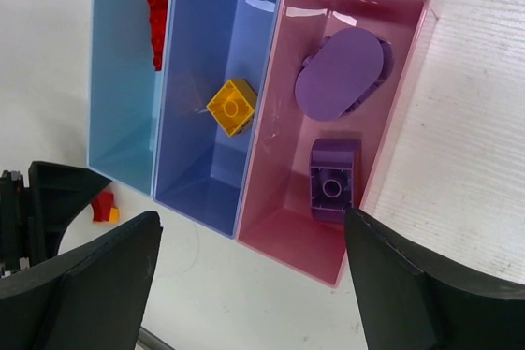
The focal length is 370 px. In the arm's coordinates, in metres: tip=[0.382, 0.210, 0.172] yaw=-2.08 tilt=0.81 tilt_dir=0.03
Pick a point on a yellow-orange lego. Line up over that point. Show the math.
Yellow-orange lego: pixel (232, 105)
Where the gripper would land: (339, 165)
Error right in the picture ≈ -0.084 m
Error up in the picture ≈ 0.040 m
Picture right, in the arm's axes = (cos(yaw), sin(yaw)) = (cos(-2.08), sin(-2.08)) = (-0.487, -0.873)
Picture up, in the arm's axes = (-sin(yaw), cos(yaw)) = (0.873, -0.487)
Move = error right * picture right + error up * picture up = -0.084 * (-0.487, -0.873) + 0.040 * (0.873, -0.487) = (0.076, 0.054) m
Target = tip + move = (0.382, 0.210) + (0.076, 0.054) = (0.458, 0.264) m
Length of the move = sqrt(0.076^2 + 0.054^2) = 0.093 m
Lined up already (within 0.02 m)? 0.093 >= 0.02, so no
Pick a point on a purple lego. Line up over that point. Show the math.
Purple lego: pixel (336, 187)
Where the gripper would land: (339, 165)
Error right in the picture ≈ -0.004 m
Error up in the picture ≈ -0.017 m
Picture right, in the arm's axes = (cos(yaw), sin(yaw)) = (cos(-2.08), sin(-2.08)) = (-0.487, -0.873)
Picture up, in the arm's axes = (-sin(yaw), cos(yaw)) = (0.873, -0.487)
Move = error right * picture right + error up * picture up = -0.004 * (-0.487, -0.873) + (-0.017) * (0.873, -0.487) = (-0.013, 0.012) m
Target = tip + move = (0.382, 0.210) + (-0.013, 0.012) = (0.369, 0.222) m
Length of the move = sqrt((-0.013)^2 + 0.012^2) = 0.018 m
Lined up already (within 0.02 m)? 0.018 < 0.02, so yes
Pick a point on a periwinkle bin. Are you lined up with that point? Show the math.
Periwinkle bin: pixel (224, 0)
Where the gripper would land: (339, 165)
Error right in the picture ≈ -0.089 m
Error up in the picture ≈ 0.115 m
Picture right, in the arm's axes = (cos(yaw), sin(yaw)) = (cos(-2.08), sin(-2.08)) = (-0.487, -0.873)
Picture up, in the arm's axes = (-sin(yaw), cos(yaw)) = (0.873, -0.487)
Move = error right * picture right + error up * picture up = -0.089 * (-0.487, -0.873) + 0.115 * (0.873, -0.487) = (0.144, 0.022) m
Target = tip + move = (0.382, 0.210) + (0.144, 0.022) = (0.526, 0.232) m
Length of the move = sqrt(0.144^2 + 0.022^2) = 0.146 m
Lined up (within 0.02 m)? 0.146 >= 0.02, so no
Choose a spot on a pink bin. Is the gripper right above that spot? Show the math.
Pink bin: pixel (322, 5)
Where the gripper would land: (339, 165)
Error right in the picture ≈ -0.015 m
Error up in the picture ≈ 0.104 m
Picture right, in the arm's axes = (cos(yaw), sin(yaw)) = (cos(-2.08), sin(-2.08)) = (-0.487, -0.873)
Picture up, in the arm's axes = (-sin(yaw), cos(yaw)) = (0.873, -0.487)
Move = error right * picture right + error up * picture up = -0.015 * (-0.487, -0.873) + 0.104 * (0.873, -0.487) = (0.098, -0.038) m
Target = tip + move = (0.382, 0.210) + (0.098, -0.038) = (0.480, 0.172) m
Length of the move = sqrt(0.098^2 + (-0.038)^2) = 0.105 m
Lined up (within 0.02 m)? 0.105 >= 0.02, so no
